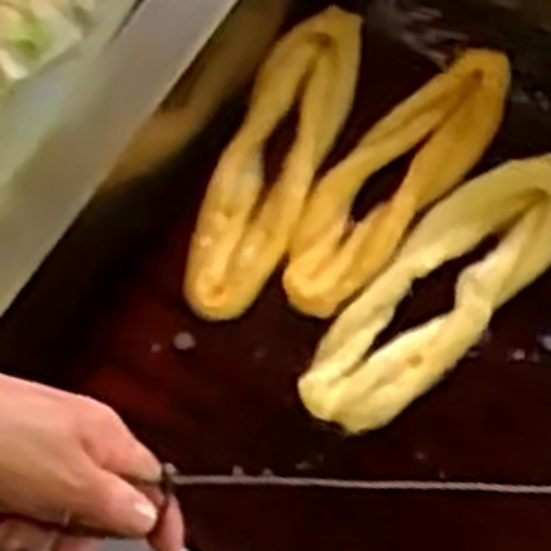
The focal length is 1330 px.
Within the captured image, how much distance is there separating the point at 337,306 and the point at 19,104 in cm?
25.9

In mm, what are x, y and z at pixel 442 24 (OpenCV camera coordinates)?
(136, -202, 1079)

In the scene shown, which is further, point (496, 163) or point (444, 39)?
point (444, 39)

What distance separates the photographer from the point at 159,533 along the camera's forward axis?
64.7cm

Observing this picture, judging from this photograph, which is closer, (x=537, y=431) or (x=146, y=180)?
(x=537, y=431)

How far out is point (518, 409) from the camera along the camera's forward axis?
2.980ft

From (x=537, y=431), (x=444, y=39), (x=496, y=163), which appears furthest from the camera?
(x=444, y=39)

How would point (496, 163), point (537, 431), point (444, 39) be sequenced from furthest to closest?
point (444, 39)
point (496, 163)
point (537, 431)

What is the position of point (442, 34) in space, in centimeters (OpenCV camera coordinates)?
(13.6, -19.6, 108.3)

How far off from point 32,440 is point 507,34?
0.610 meters

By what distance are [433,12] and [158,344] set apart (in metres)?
0.356

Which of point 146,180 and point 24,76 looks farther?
point 146,180

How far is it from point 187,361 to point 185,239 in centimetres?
10.2

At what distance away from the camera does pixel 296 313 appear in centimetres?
95.1

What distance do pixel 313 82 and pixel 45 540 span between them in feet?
1.580

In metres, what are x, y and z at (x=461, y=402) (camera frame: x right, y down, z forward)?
(0.129, 0.088, 0.915)

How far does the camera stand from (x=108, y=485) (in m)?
0.620

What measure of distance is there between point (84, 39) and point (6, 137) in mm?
104

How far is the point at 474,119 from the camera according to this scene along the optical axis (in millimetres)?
1003

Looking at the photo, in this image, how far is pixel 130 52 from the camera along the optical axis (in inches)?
35.98

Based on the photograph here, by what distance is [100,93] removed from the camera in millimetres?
888

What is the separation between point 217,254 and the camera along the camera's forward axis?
0.957 meters

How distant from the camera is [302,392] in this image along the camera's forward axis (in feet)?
3.014
